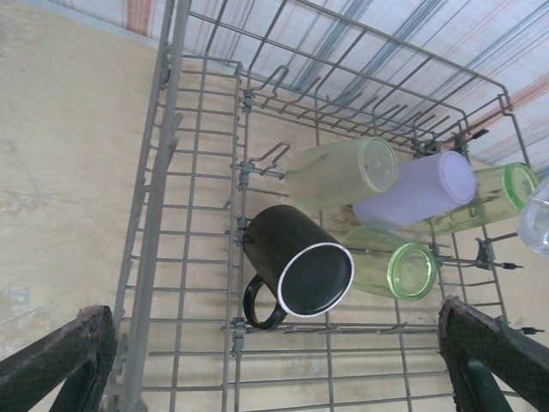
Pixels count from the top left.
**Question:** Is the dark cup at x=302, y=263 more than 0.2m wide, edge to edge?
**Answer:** no

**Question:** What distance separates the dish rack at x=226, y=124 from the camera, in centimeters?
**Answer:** 46.7cm

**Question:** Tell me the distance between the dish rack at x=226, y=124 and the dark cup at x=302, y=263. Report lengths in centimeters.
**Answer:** 25.2cm

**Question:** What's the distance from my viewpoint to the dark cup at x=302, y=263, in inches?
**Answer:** 11.7in

